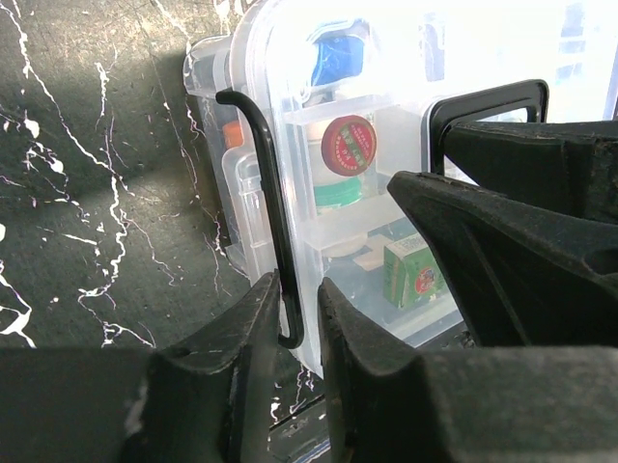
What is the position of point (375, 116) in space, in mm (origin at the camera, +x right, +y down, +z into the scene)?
(29, -46, 148)

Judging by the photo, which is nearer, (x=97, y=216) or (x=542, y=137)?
(x=542, y=137)

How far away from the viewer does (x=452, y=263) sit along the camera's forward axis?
13.6 cm

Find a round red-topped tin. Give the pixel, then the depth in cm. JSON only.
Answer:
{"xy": [348, 145], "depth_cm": 14.9}

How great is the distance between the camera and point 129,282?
24.7cm

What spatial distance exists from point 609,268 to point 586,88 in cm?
17.7

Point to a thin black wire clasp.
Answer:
(263,164)

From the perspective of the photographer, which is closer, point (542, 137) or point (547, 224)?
point (547, 224)

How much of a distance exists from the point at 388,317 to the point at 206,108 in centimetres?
16.5

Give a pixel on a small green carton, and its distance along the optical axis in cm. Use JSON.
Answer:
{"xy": [414, 273], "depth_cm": 18.7}

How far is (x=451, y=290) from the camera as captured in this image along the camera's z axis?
14.0 cm

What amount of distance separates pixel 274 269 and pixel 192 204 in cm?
12.6

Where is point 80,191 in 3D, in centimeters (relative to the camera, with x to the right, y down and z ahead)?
(-12.7, -2.5, 21.6)

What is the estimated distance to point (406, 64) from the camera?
13.7 cm

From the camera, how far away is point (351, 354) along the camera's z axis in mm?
71

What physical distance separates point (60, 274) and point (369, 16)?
217 millimetres

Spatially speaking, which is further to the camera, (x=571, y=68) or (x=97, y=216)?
(x=97, y=216)

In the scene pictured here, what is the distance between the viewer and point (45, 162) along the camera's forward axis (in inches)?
7.99

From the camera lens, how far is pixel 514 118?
17.6cm

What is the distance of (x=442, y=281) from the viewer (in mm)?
201
